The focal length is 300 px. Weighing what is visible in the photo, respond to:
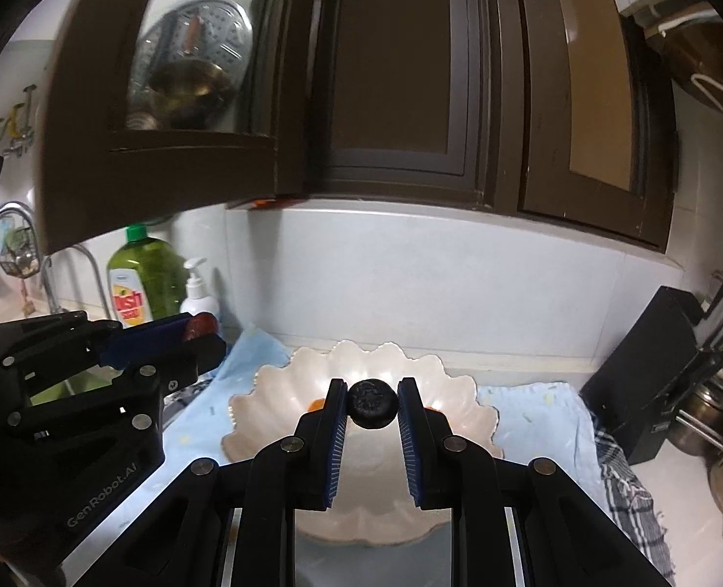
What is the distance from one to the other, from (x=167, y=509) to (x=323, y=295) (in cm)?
36.7

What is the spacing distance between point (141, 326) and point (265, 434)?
0.229 metres

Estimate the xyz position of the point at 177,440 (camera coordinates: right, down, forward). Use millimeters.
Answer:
(-230, 178, 288)

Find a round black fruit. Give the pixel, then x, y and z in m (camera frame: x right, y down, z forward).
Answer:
(372, 403), at (0.004, 0.042, 0.111)

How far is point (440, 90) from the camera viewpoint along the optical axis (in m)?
0.413

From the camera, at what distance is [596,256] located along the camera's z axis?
33.0 centimetres

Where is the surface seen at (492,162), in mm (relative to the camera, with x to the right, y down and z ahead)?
(195, -200, 394)

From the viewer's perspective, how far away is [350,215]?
363 mm

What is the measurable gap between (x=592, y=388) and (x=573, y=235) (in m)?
0.241

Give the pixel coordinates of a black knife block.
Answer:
(656,385)

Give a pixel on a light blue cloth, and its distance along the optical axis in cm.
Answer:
(539, 419), 33.2 cm

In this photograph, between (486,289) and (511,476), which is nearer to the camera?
(511,476)

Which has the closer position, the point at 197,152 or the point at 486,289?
the point at 197,152

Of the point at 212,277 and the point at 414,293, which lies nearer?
the point at 414,293

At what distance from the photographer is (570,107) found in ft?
1.022

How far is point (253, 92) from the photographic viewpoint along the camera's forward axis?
0.940ft

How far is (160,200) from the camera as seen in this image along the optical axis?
0.197 metres

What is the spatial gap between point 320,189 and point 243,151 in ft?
0.611

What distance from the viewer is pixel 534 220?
38.6 cm

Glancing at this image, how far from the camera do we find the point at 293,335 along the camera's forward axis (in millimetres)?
441
